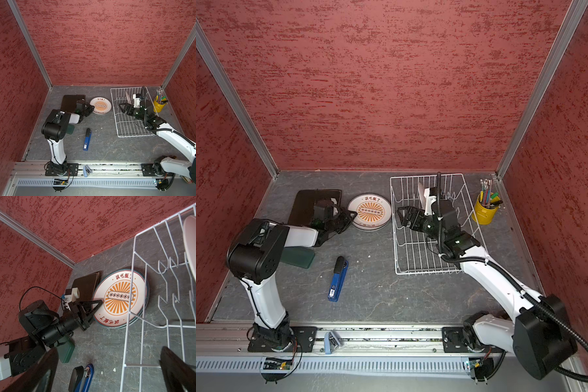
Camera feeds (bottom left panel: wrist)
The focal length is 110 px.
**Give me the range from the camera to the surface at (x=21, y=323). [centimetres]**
29.2 centimetres

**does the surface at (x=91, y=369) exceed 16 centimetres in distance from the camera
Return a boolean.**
true

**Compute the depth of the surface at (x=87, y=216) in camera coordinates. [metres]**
0.471 metres

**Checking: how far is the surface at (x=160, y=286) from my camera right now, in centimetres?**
30.0 centimetres

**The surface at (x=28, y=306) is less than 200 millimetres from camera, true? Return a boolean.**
false

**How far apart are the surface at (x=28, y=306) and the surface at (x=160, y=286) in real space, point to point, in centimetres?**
37.1 centimetres

